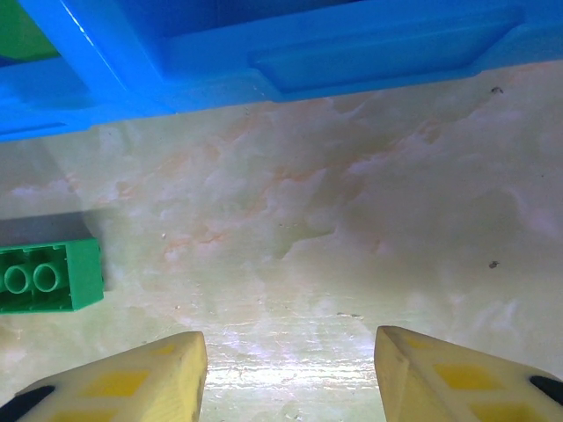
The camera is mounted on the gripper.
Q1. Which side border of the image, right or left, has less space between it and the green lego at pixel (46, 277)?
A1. left

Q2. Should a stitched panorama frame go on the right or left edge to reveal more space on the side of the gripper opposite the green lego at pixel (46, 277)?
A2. right

